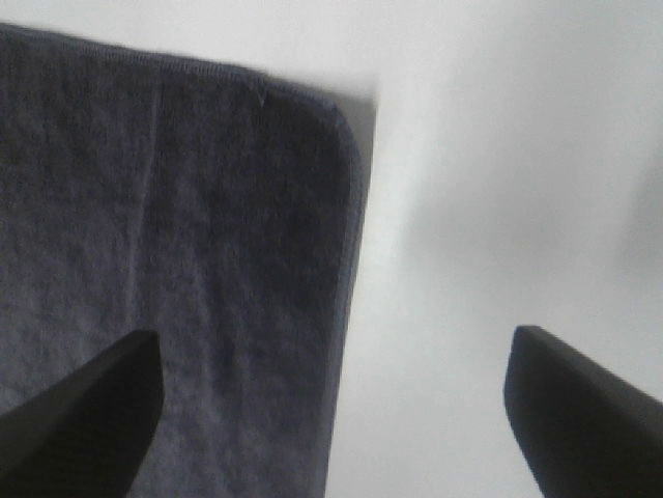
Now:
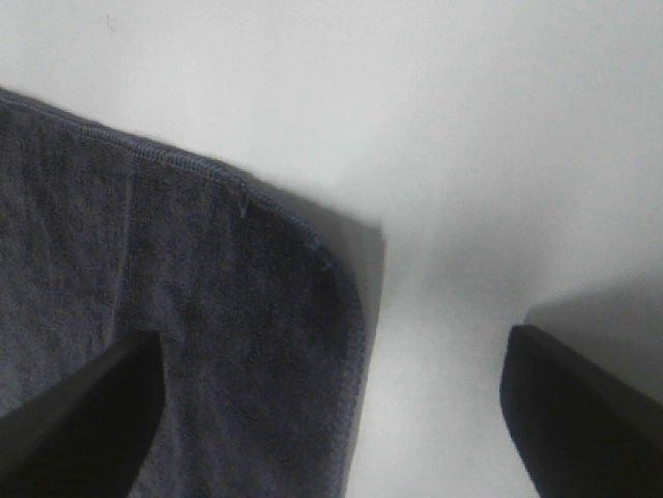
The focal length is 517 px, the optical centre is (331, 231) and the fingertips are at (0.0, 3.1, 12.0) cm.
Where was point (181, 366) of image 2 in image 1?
[207, 243]
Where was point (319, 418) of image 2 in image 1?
[328, 258]
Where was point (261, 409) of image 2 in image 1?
[279, 263]
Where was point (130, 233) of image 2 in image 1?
[157, 135]
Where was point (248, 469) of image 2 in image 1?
[268, 317]
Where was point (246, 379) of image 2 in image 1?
[265, 241]
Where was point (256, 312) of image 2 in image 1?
[273, 184]
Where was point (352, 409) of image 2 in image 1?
[354, 244]
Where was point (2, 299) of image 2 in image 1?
[18, 222]
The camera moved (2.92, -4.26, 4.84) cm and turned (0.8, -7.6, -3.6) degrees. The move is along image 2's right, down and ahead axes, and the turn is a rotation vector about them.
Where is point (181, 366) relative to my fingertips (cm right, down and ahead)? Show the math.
In image 1: (207, 243)
Lens distortion: small
With the camera's turn undone = (207, 243) rotated by (-0.8, 7.6, 3.6) degrees = (277, 244)
Disparity in y = 244 − 366 = -122 px
Pixels from centre = 244 − 231 = 13 px
Depth = (focal length × move down − pixels from centre × move ahead) ÷ disparity = (517 × (-4.26) − 13 × 4.84) ÷ (-122) = (-2202.42 − 62.92) ÷ (-122) = -2265.34 ÷ (-122) = 18.6 cm
Right of the camera = (x − centre x) × depth ÷ focal length = (181 − 331) × 18.6 ÷ 517 = -5.4 cm
Down from the camera = (y − centre y) × depth ÷ focal length = (366 − 231) × 18.6 ÷ 517 = 4.9 cm
From the fingertips = (right, down, depth) − fingertips = (-5.4, 4.9, 18.6) − (0.0, 3.1, 12.0) = (-5.4, 1.8, 6.6) cm
Is that point where the fingertips would close? no
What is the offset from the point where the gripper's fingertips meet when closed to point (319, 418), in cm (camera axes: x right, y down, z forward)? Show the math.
In image 1: (328, 258)
Lens distortion: small
With the camera's turn undone = (328, 258) rotated by (-0.8, 7.6, 3.6) degrees = (395, 267)
Disparity in y = 267 − 418 = -151 px
Pixels from centre = 267 − 231 = 36 px
Depth = (focal length × move down − pixels from centre × move ahead) ÷ disparity = (517 × (-4.26) − 36 × 4.84) ÷ (-151) = (-2202.42 − 174.24) ÷ (-151) = -2376.66 ÷ (-151) = 15.7 cm
Right of the camera = (x − centre x) × depth ÷ focal length = (319 − 331) × 15.7 ÷ 517 = -0.4 cm
Down from the camera = (y − centre y) × depth ÷ focal length = (418 − 231) × 15.7 ÷ 517 = 5.7 cm
From the fingertips = (right, down, depth) − fingertips = (-0.4, 5.7, 15.7) − (0.0, 3.1, 12.0) = (-0.4, 2.6, 3.7) cm
Is that point where the fingertips would close? no
